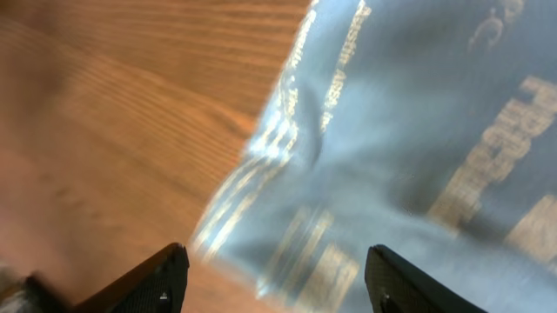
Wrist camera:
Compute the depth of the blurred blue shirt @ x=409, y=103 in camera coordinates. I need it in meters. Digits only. 0.137
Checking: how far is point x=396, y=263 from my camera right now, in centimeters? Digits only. 7.6
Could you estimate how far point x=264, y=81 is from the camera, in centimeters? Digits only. 17.0
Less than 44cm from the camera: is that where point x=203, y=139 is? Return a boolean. true
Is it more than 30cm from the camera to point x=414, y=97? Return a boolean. false
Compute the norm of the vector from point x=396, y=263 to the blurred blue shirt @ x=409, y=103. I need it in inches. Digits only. 3.5
